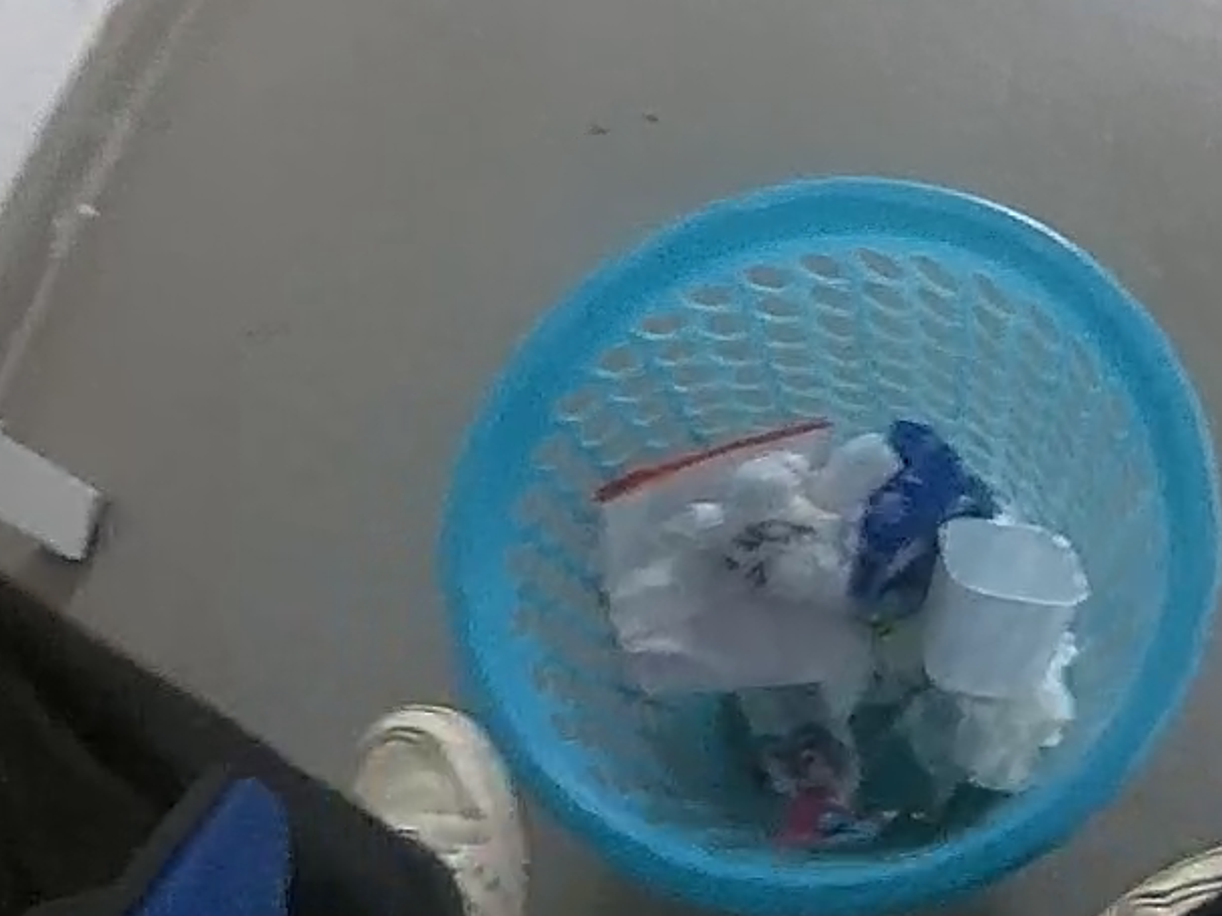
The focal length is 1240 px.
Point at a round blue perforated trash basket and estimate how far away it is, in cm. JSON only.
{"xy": [854, 298], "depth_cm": 52.1}
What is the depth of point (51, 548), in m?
0.73
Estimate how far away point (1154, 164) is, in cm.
74.9
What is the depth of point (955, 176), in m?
0.77
